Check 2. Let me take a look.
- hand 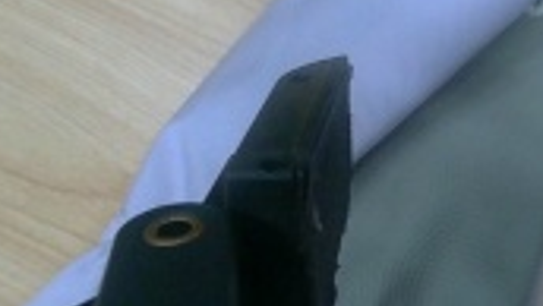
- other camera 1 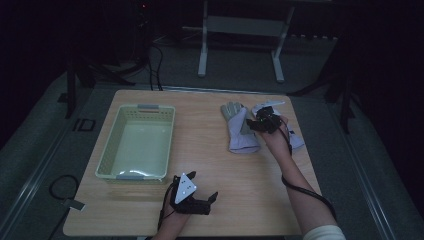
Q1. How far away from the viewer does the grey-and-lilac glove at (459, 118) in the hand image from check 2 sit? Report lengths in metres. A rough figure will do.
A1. It's 0.18m away.

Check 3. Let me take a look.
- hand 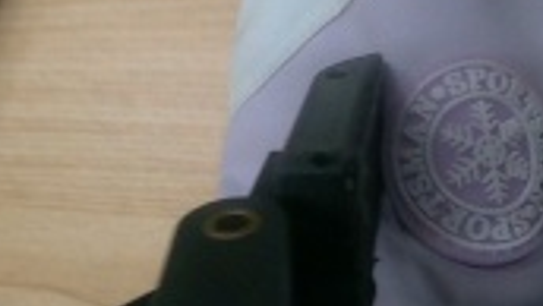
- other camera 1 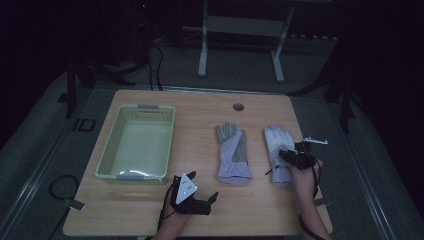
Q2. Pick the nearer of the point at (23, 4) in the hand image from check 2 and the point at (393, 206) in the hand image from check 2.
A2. Should be the point at (393, 206) in the hand image from check 2.

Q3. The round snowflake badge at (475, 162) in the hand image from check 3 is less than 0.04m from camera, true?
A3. No

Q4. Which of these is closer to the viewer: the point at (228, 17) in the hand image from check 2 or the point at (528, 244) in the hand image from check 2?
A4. the point at (528, 244) in the hand image from check 2

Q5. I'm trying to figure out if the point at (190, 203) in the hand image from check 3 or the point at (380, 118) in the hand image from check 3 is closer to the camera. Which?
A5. The point at (380, 118) in the hand image from check 3 is closer.

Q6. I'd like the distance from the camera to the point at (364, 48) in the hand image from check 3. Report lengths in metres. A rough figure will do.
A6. The camera is 0.11m from the point at (364, 48) in the hand image from check 3.

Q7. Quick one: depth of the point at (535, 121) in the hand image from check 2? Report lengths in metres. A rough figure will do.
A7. That's 0.18m.

